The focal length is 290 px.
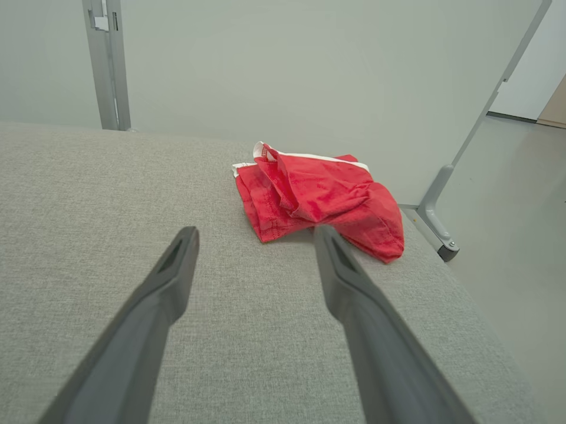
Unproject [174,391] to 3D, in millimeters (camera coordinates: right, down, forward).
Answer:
(-66, 110, 168)

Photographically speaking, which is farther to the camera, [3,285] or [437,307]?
[437,307]

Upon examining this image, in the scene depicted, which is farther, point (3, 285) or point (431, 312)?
point (431, 312)

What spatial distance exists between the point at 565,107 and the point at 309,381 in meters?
4.264

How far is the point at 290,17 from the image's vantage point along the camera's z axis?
628 millimetres

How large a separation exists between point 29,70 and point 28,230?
1.897 ft

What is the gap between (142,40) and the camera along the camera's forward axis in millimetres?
586

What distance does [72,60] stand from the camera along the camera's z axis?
566 mm

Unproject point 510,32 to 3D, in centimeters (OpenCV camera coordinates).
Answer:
(56.3, -44.5, 75.5)

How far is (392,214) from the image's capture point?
30.0cm

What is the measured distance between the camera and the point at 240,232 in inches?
11.32

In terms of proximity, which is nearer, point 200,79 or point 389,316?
point 389,316

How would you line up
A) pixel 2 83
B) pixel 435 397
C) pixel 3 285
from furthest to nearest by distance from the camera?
pixel 2 83
pixel 3 285
pixel 435 397

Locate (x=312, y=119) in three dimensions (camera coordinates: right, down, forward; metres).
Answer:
(0.078, -0.248, 0.788)

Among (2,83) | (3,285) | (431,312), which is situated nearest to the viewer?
(3,285)

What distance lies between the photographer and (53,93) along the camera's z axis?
59.2 centimetres

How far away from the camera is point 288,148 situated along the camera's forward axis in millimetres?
818

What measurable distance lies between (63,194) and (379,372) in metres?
0.315

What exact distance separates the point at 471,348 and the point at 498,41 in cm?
83.3

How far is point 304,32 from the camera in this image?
65.3 centimetres

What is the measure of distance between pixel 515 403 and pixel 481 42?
83.5 centimetres

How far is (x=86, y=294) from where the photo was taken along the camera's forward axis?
19.4 centimetres

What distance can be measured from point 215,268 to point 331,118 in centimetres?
65.5
